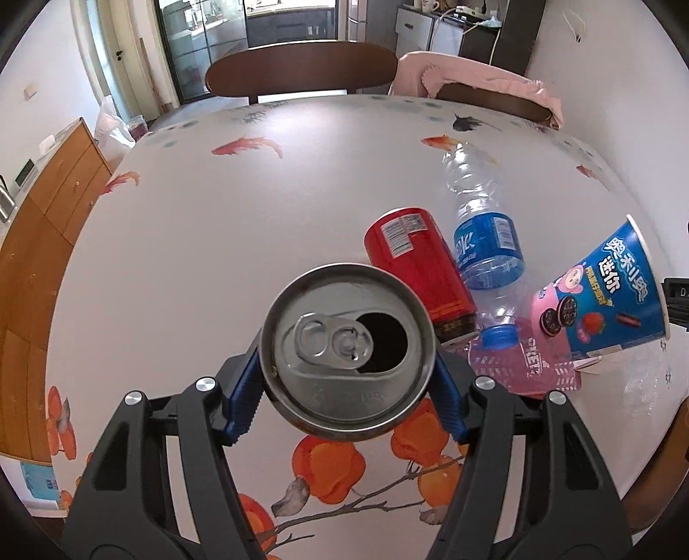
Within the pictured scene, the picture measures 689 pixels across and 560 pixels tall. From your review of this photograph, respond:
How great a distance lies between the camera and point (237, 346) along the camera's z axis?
19.8 cm

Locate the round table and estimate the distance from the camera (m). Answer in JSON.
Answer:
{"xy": [215, 258], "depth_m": 0.239}

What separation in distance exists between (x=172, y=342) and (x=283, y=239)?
0.146 meters

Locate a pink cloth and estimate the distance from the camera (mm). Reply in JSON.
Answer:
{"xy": [473, 77], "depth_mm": 461}

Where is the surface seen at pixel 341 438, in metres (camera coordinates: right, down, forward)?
(-0.001, 0.055, 0.075)

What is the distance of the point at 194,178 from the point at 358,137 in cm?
23.8

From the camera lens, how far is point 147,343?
19.1 cm

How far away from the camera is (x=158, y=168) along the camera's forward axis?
0.322 metres

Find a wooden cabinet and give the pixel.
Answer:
[47, 241]

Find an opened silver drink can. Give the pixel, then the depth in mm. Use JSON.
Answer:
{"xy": [346, 351], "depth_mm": 81}

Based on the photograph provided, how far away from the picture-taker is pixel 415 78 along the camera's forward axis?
1.546 feet

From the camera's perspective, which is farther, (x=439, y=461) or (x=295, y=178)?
(x=295, y=178)

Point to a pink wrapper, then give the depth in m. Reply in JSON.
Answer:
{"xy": [529, 366], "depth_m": 0.182}

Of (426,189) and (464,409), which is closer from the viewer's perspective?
(464,409)

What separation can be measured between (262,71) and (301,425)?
0.660 m

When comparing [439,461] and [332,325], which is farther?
[439,461]

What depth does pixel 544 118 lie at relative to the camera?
19.40 inches

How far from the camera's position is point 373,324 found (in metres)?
0.088

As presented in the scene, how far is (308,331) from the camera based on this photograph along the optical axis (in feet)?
0.272

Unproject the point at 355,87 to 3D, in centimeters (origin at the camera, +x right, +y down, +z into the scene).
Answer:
(2.3, -43.0, 51.2)

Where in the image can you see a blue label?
[482, 232]

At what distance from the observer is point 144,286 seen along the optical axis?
220 millimetres

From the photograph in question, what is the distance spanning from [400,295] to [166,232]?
283 mm
